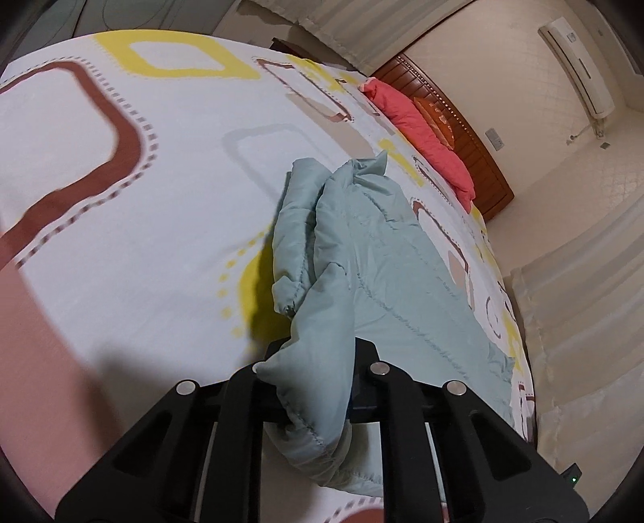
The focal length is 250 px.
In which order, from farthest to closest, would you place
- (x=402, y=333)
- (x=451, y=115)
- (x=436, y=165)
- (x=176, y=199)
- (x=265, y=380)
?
(x=451, y=115) > (x=436, y=165) > (x=402, y=333) > (x=176, y=199) > (x=265, y=380)

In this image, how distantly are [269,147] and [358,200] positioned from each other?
10.6 cm

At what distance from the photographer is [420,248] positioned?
0.278 m

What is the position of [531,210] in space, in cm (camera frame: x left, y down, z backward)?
(-144.7, -36.0, -124.7)

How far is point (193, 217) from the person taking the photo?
0.459ft

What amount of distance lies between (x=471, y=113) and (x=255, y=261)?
6.274 feet

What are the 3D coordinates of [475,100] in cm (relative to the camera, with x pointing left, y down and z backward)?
(-107.9, -114.8, -123.3)

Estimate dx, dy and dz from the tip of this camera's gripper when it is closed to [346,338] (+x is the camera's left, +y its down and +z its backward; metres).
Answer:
(-0.009, -0.008, 0.046)

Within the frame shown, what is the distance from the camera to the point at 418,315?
8.17 inches

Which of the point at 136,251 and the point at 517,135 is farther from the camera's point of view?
the point at 517,135

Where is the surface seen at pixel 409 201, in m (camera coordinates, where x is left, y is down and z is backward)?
(-0.181, -0.127, -0.487)

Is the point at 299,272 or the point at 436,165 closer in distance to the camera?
the point at 299,272

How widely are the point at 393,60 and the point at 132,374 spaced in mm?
1921

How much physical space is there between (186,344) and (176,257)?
0.049 metres

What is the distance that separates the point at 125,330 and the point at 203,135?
0.167m

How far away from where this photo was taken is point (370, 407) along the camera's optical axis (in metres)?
0.066

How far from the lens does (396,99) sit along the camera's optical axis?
3.469ft

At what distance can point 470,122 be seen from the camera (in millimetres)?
1341

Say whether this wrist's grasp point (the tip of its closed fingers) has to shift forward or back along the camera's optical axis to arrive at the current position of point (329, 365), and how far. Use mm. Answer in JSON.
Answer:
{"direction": "back", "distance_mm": 59}

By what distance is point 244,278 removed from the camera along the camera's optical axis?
5.82 inches

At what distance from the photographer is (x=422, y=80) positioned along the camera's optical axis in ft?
4.151

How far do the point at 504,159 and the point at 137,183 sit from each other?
82.30 inches

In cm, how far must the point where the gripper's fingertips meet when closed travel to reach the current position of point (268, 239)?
7.8

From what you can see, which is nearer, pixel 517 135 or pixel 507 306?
pixel 507 306

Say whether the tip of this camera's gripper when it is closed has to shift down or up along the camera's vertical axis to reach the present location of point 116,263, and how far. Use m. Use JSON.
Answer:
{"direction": "up", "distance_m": 0.034}

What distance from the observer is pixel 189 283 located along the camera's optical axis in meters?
0.122

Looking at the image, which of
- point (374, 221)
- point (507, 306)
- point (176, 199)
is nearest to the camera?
point (176, 199)
